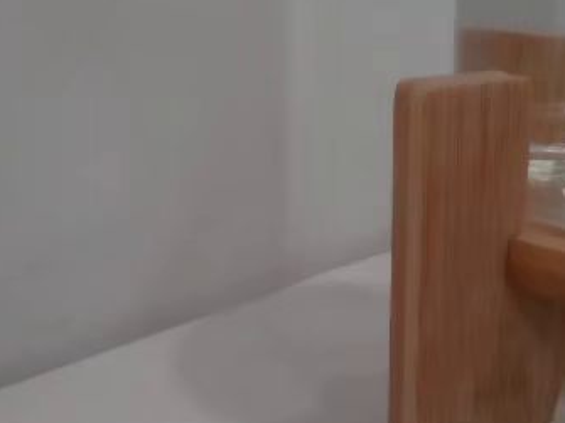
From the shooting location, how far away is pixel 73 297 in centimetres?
43.7

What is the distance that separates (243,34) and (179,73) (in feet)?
0.129

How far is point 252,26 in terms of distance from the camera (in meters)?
0.468

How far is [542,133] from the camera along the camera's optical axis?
267 mm

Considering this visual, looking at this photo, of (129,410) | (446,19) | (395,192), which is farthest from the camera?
(446,19)

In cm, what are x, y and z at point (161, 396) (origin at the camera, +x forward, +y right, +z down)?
(40.4, -4.7, 7.2)

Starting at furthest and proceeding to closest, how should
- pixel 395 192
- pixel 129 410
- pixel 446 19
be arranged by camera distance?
1. pixel 446 19
2. pixel 129 410
3. pixel 395 192

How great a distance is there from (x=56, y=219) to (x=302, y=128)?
5.49 inches

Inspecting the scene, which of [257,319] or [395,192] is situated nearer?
[395,192]

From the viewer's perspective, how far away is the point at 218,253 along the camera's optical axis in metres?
0.488

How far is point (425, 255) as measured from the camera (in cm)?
24.7

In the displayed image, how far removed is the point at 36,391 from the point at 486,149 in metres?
0.233

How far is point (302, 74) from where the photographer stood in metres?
0.499

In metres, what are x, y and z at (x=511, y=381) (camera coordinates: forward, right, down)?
(0.270, 0.061, 0.045)

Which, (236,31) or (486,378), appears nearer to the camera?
(486,378)

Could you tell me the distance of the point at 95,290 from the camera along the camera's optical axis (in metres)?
0.444

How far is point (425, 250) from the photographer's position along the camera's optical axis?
0.247 m

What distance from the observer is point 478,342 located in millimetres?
261

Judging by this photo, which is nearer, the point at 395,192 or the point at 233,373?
the point at 395,192

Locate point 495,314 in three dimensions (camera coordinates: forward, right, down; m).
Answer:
(0.262, 0.054, 0.026)

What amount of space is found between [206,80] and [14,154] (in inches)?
3.79

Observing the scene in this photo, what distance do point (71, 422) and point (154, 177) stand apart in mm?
115

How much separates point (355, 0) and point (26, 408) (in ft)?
0.826
